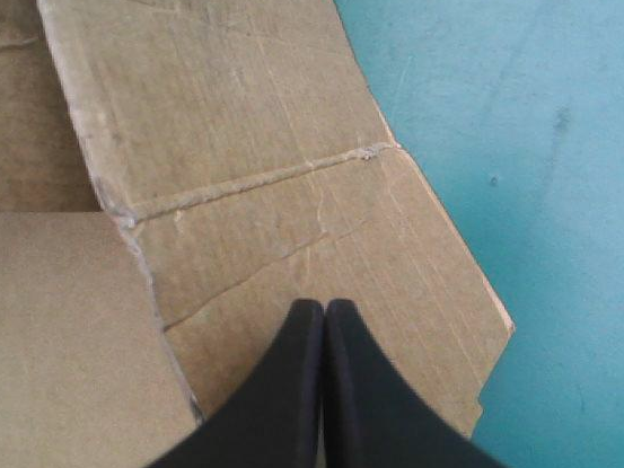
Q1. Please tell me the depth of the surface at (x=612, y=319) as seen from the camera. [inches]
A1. 9.5 inches.

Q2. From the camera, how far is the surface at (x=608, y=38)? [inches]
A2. 9.0 inches.

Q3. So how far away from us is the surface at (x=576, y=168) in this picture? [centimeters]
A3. 23.8 centimeters.

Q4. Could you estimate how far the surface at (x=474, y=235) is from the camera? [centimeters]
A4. 25.3 centimeters.

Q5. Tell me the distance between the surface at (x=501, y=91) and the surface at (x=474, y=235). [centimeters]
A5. 6.5 centimeters.

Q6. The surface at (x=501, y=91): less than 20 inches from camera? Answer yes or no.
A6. Yes.

